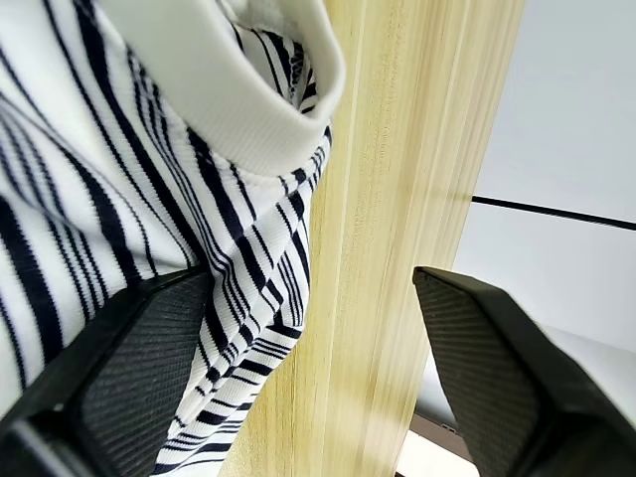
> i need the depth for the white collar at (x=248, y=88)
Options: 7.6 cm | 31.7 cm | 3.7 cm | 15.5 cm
7.6 cm
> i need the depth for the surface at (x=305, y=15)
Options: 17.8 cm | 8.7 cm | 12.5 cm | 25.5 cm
8.7 cm
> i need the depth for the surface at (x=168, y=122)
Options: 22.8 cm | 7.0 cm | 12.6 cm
7.0 cm
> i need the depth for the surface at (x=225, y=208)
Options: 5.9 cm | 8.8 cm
8.8 cm
